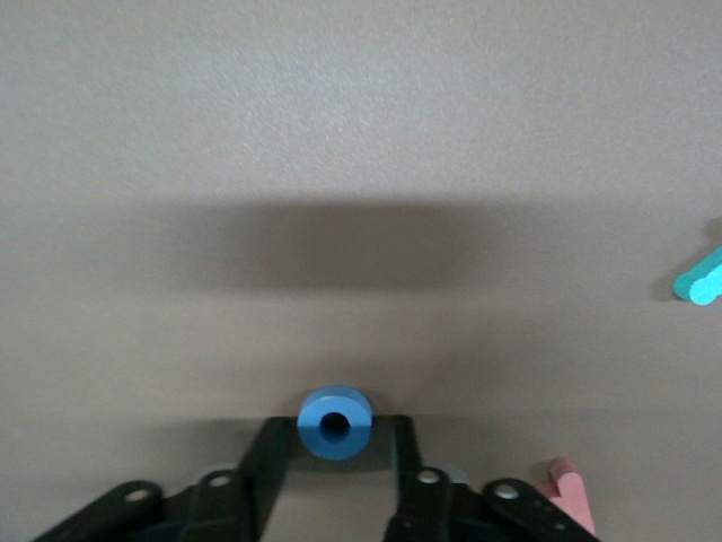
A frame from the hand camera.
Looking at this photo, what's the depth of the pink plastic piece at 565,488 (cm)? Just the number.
15.4
